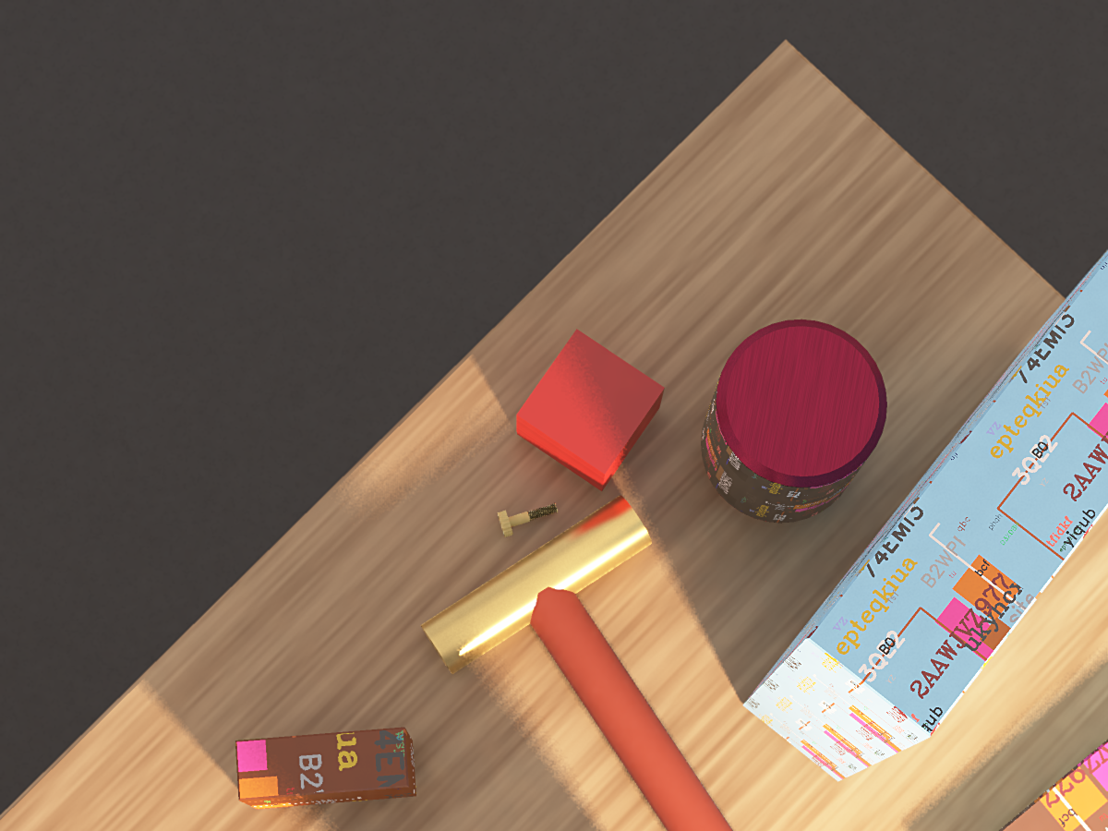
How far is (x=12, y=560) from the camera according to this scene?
85.85 inches

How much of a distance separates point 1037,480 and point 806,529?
0.292 meters

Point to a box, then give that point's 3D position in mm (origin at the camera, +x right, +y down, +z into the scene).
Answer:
(325, 768), at (-98, 151, 1149)

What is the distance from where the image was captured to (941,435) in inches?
49.73

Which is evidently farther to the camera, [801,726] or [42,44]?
[42,44]

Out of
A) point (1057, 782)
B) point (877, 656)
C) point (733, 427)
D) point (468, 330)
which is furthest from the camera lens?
point (468, 330)

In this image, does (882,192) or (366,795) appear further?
(882,192)

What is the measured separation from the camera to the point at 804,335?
1.159 meters

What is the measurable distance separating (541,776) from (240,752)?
0.154m

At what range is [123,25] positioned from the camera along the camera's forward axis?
2.268m

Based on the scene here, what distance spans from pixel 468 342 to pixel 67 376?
331 millimetres

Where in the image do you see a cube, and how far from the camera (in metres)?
(589, 410), 1.214 metres

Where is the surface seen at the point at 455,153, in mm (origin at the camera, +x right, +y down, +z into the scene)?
(-83, -220, 2250)

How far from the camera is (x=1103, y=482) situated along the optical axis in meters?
0.969

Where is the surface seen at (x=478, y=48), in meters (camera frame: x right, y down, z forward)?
(-0.064, -0.310, 2.267)

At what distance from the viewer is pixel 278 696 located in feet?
4.057

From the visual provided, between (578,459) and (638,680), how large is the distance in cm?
10.9

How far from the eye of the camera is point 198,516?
218.9cm

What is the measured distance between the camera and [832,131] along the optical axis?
1291 mm
